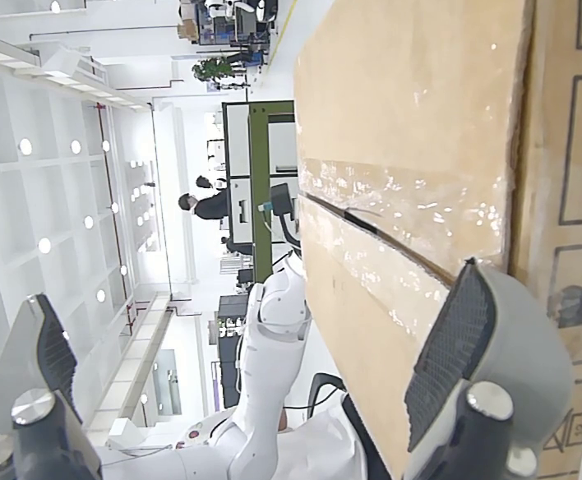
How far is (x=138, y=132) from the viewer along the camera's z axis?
6638 mm

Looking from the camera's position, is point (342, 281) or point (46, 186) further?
point (46, 186)

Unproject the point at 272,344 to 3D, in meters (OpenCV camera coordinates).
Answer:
(-0.037, 0.170, 0.622)

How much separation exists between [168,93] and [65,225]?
270.4 centimetres

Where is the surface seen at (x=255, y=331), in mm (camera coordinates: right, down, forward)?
(-66, 152, 634)

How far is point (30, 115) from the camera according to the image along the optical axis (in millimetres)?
5153

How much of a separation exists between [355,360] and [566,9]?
199mm

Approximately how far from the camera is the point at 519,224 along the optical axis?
96 millimetres

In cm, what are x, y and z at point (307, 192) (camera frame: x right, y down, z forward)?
(1.0, -4.1, 35.3)

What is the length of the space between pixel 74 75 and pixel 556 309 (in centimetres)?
643.1

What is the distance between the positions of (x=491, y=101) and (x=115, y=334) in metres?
6.981

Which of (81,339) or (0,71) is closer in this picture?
(0,71)

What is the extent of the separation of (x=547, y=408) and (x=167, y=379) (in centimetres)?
667.2

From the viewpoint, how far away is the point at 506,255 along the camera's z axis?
10.0cm

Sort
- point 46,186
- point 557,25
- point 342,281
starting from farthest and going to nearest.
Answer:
point 46,186 → point 342,281 → point 557,25

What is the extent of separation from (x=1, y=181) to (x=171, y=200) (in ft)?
8.227

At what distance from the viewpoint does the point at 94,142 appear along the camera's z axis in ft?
21.440

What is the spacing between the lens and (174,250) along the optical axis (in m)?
6.602

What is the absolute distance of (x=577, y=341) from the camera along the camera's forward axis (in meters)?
0.101

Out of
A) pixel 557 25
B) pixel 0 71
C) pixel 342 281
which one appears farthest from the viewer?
pixel 0 71

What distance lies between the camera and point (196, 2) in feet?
16.623

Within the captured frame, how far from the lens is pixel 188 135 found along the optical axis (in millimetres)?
6442

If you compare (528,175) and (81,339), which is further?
(81,339)
